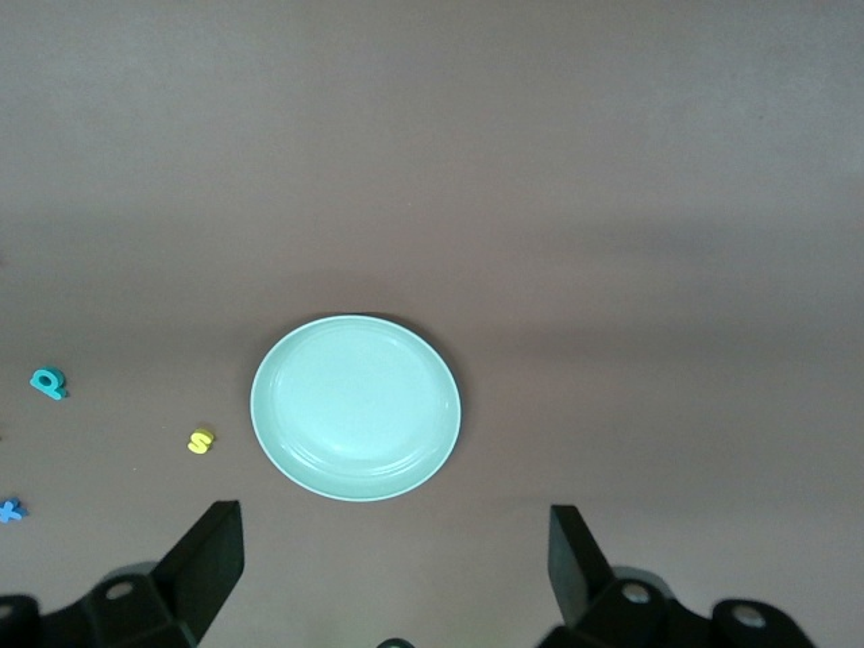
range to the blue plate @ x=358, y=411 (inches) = 20.3
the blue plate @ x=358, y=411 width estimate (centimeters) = 19.6
